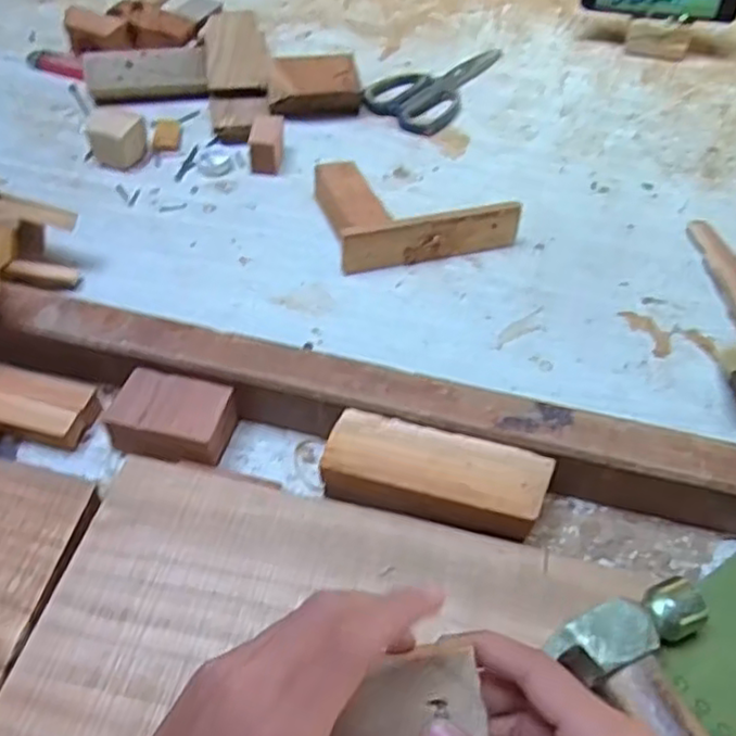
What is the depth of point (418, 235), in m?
0.558
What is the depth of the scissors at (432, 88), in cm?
73.2
